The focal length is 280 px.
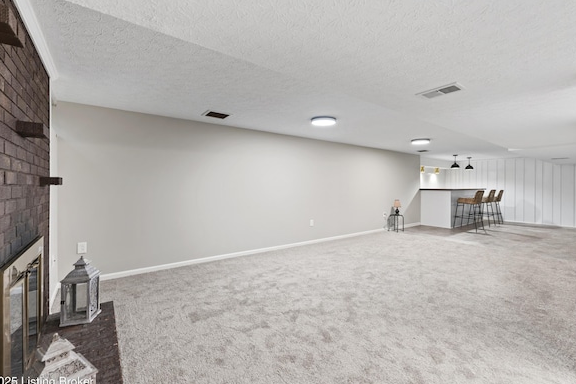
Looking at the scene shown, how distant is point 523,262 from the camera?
425 centimetres

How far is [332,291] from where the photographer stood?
3.19m

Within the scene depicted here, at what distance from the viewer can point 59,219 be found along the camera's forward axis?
3414mm

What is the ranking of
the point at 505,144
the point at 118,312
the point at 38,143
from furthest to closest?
the point at 505,144, the point at 118,312, the point at 38,143

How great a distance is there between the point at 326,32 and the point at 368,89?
92cm

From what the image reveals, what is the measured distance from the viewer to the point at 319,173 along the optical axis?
589 cm

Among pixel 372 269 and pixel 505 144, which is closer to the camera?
pixel 372 269

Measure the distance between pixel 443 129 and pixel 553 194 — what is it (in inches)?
255

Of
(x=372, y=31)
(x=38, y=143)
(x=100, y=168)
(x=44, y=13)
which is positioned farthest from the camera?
(x=100, y=168)

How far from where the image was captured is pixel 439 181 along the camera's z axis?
34.1ft

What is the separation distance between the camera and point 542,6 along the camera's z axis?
115cm

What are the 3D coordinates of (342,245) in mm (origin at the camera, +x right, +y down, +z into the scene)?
(1092, 1054, 5545)

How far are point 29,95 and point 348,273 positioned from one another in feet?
11.7

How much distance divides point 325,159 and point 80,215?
4.23m

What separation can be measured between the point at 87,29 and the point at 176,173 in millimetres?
2465

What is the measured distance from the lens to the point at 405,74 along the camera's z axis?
6.31 feet

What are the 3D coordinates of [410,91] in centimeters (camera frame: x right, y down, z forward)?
(101, -83, 226)

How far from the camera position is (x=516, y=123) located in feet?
10.9

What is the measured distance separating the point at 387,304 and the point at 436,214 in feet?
19.7

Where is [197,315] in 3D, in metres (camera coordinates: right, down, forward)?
(-0.83, 1.14, 2.67)

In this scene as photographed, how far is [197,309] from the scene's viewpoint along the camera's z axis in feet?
9.18

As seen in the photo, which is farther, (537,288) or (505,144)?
(505,144)

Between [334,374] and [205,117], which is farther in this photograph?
[205,117]
